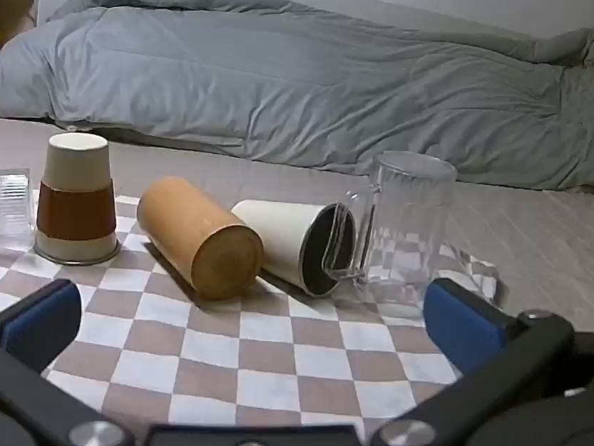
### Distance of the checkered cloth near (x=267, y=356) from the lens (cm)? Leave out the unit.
35.3

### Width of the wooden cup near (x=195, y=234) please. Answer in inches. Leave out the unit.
2.4

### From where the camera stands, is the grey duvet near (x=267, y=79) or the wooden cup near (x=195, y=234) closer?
wooden cup

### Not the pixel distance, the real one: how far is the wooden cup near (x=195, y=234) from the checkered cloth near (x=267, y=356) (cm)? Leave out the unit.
11.3

